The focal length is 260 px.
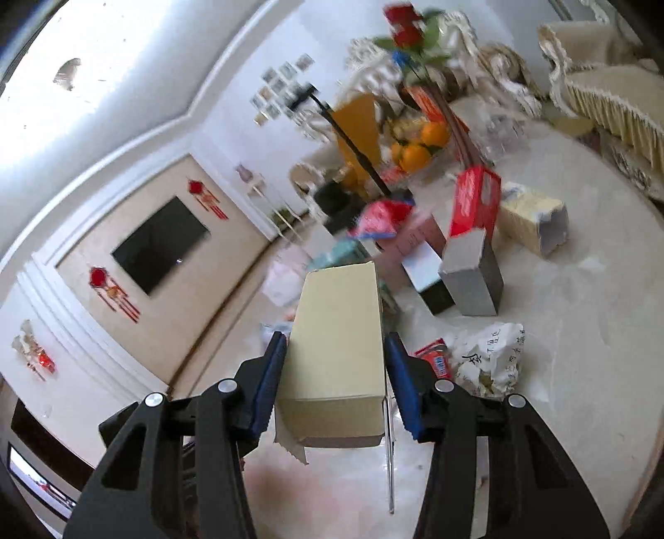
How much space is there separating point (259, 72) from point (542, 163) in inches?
132.86

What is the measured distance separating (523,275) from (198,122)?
13.409 ft

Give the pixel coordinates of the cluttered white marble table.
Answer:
[581,332]

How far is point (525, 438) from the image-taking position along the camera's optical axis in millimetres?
44

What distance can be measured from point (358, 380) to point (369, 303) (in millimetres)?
44

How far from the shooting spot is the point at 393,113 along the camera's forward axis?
1491mm

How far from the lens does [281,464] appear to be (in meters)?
0.218

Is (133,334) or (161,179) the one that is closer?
(133,334)

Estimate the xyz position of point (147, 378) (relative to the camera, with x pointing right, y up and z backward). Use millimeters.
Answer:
(-2102, -1173, -2066)

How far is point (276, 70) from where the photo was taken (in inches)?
90.48

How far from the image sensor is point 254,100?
262.3 centimetres

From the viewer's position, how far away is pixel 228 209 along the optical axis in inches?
136.23

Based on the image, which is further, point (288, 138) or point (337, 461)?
point (288, 138)

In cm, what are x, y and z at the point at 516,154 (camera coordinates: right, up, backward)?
(34.1, 22.7, -35.3)

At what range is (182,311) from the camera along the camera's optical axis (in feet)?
8.708

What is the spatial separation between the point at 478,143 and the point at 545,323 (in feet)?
1.332

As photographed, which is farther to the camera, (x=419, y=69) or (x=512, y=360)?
(x=419, y=69)

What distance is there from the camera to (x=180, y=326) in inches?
102.03

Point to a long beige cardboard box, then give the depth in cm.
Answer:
[338, 332], 11.7 cm
